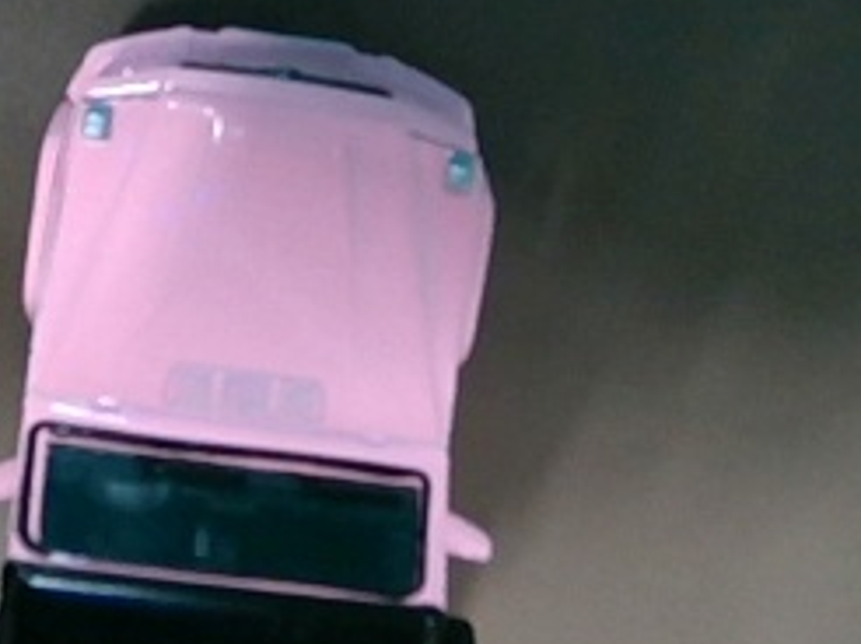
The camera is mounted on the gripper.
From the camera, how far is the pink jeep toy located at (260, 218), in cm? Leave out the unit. 14.3
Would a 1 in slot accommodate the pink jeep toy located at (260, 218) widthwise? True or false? False
